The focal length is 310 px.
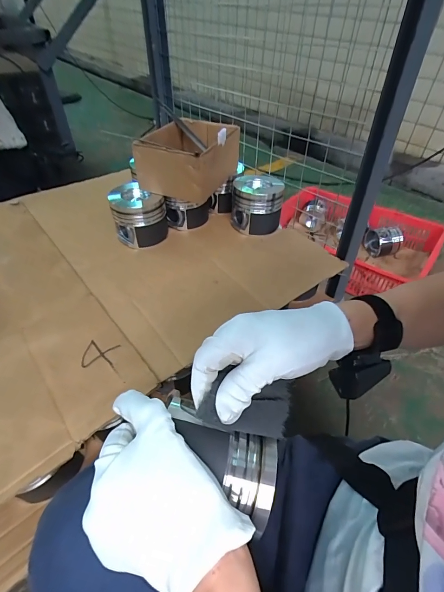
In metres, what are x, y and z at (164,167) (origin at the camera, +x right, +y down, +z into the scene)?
(-0.107, -0.238, 0.581)

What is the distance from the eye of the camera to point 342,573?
0.252 m

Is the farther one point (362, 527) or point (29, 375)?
point (29, 375)

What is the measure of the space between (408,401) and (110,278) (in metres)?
0.811

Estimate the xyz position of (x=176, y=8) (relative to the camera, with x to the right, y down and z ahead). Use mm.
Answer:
(-316, -1988, 2161)

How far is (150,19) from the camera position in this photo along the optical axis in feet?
2.428

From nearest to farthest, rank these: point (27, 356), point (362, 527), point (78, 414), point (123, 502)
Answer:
point (123, 502) < point (362, 527) < point (78, 414) < point (27, 356)

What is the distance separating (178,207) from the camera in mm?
678

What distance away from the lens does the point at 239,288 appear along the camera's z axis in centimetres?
58.0

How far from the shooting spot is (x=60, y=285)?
574 millimetres

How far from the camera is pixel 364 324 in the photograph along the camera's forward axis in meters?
0.302

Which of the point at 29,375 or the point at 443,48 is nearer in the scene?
the point at 29,375

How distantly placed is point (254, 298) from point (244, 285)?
35mm

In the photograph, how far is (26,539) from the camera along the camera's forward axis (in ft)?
1.327

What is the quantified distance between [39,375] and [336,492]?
0.405 metres

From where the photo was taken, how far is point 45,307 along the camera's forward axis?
530mm

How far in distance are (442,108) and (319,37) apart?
5.922 ft

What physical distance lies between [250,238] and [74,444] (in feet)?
1.622

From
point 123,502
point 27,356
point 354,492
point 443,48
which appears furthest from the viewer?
point 443,48

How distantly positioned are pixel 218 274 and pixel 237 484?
1.278ft

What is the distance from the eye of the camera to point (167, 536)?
0.623ft

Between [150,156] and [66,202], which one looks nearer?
[150,156]

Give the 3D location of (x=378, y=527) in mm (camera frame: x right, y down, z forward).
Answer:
(132, 195, 264)
